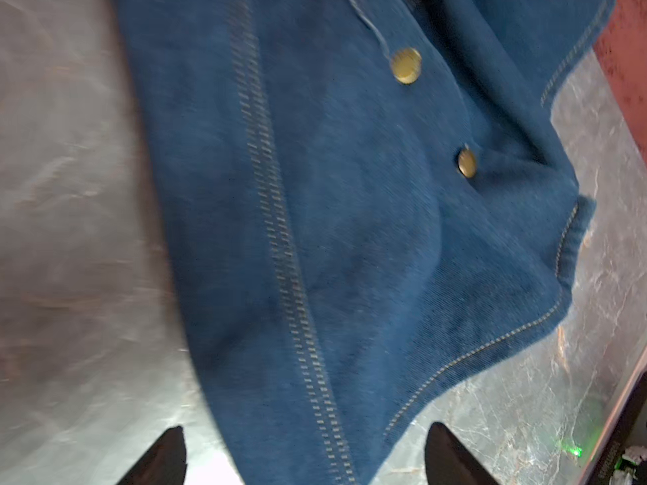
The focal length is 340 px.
The z-distance from the camera to the spot at (175,461) is 3 inches.
Seen from the camera, the spot at (407,385) lies at a depth of 8 inches.
Measured from the camera, the closer of the spot at (160,66) and the spot at (622,67) is the spot at (160,66).
The distance from the camera to the spot at (267,182) is 6 inches.
